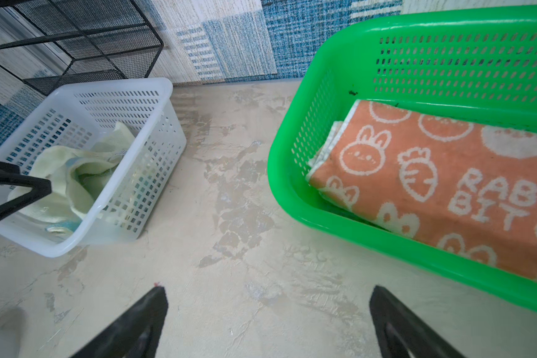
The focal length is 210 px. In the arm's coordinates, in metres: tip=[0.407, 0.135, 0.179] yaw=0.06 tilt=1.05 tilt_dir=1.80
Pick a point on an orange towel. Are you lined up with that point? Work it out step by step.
Orange towel: pixel (461, 185)
Spot straight below the gripper: (309, 313)
Offset right in the image ≈ 0.169 m
Offset up in the image ≈ 0.100 m
Image right, in the arm's axes = (cos(yaw), sin(yaw)) = (cos(0.06), sin(0.06)) = (0.998, 0.060)
Image up, in the arm's axes = (-sin(yaw), cos(yaw)) = (-0.060, 0.998)
Move = offset right × image right + offset up × image up = 0.169 × (0.998, 0.060) + 0.100 × (-0.060, 0.998) = (0.163, 0.110) m
New position = tip + move = (0.407, 0.135) + (0.163, 0.110) = (0.570, 0.245) m
Length of the move = √(0.163² + 0.110²) = 0.197 m
Lined up (within 0.02 m)? 0.197 ≥ 0.02, so no
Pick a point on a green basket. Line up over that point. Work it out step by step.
Green basket: pixel (476, 65)
Spot straight below the gripper: (309, 313)
Offset right in the image ≈ 0.226 m
Offset up in the image ≈ 0.227 m
Image right, in the arm's axes = (cos(yaw), sin(yaw)) = (cos(0.06), sin(0.06)) = (0.998, 0.060)
Image up, in the arm's axes = (-sin(yaw), cos(yaw)) = (-0.060, 0.998)
Move = offset right × image right + offset up × image up = 0.226 × (0.998, 0.060) + 0.227 × (-0.060, 0.998) = (0.212, 0.240) m
New position = tip + move = (0.407, 0.135) + (0.212, 0.240) = (0.619, 0.375) m
Length of the move = √(0.212² + 0.240²) = 0.320 m
Already lined up (within 0.02 m)? 0.320 ≥ 0.02, so no
